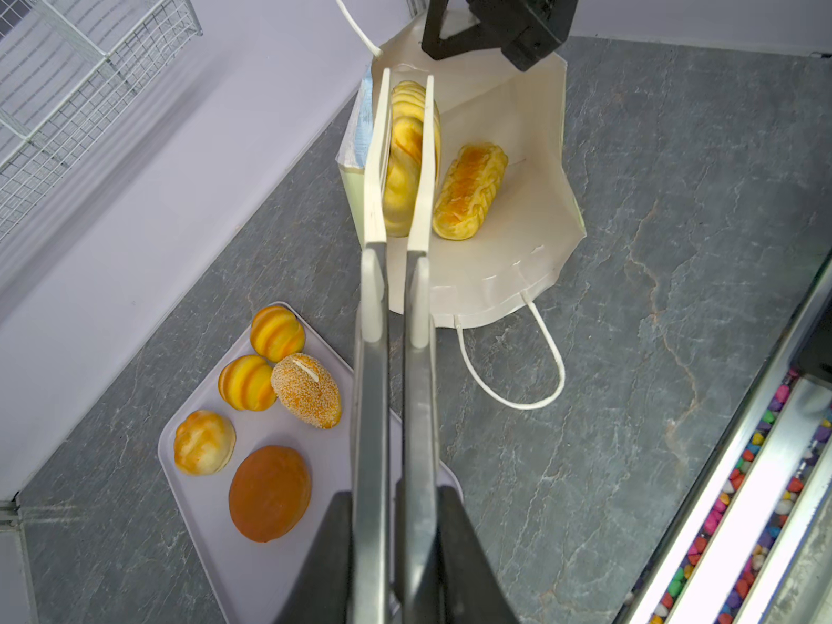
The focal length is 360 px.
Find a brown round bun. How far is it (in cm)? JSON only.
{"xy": [269, 489], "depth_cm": 38.3}
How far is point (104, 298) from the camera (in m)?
0.597
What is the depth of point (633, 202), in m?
0.409
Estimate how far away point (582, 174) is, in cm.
44.7
